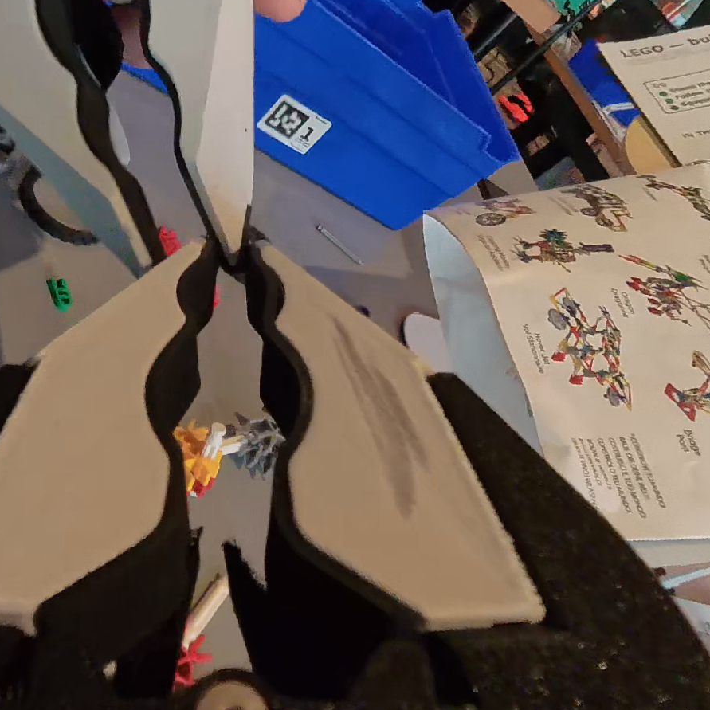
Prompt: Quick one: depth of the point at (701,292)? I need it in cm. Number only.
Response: 29.3

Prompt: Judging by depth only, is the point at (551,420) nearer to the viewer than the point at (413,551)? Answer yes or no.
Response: No

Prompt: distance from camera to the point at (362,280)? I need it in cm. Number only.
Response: 43.3

